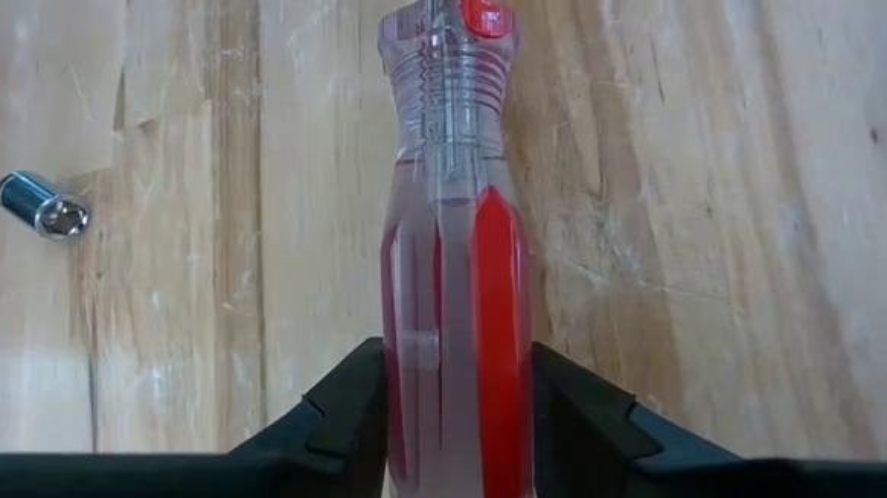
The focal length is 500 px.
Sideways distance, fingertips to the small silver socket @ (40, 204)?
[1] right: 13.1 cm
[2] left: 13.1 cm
2
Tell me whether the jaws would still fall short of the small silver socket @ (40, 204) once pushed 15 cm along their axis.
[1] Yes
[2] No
2
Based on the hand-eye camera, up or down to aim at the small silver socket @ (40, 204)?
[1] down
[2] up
2
